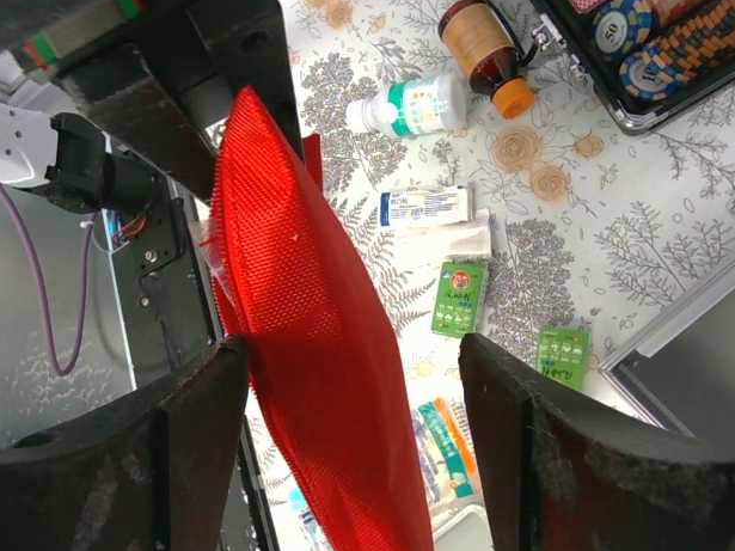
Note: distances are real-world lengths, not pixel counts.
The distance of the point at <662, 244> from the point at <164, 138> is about 14 in.
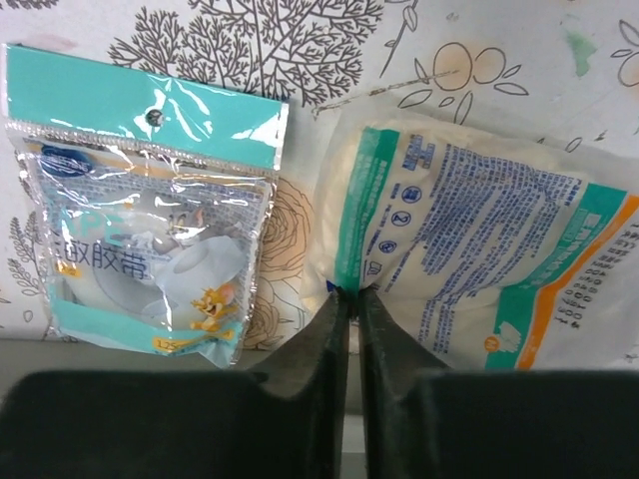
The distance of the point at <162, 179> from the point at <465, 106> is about 4 in.
